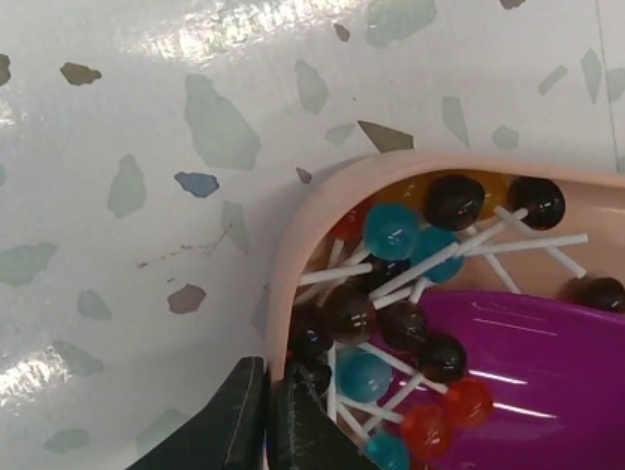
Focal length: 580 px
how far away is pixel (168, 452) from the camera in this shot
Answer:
8.4 cm.
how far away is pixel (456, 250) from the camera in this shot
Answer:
15.2 cm.
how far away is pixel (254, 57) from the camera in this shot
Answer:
15.1 cm.
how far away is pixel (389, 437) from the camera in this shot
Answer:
15.6 cm.
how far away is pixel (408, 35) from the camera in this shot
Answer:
16.0 cm.
